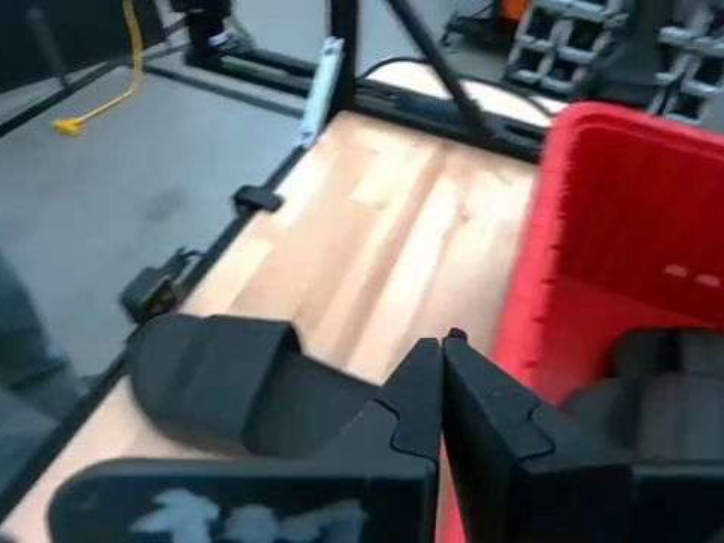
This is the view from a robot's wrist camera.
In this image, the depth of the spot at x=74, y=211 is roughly 1661 millimeters.
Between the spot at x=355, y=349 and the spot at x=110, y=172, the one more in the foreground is the spot at x=355, y=349.
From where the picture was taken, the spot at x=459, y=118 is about 711 millimeters away.
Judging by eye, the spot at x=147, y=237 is 1596 millimeters from the camera.
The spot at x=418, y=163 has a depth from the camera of 673 millimeters.
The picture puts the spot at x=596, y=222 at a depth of 469 millimeters.
